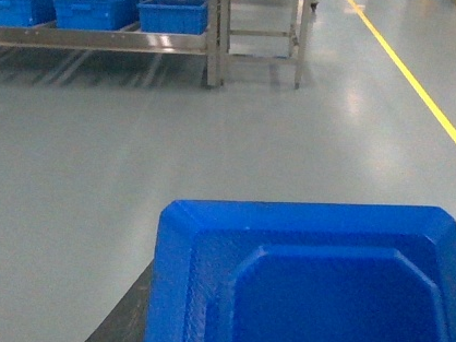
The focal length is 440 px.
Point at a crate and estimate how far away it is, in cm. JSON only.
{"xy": [165, 14], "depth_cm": 239.8}
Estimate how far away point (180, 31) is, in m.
2.44
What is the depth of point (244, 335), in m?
0.06
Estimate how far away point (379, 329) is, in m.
0.06
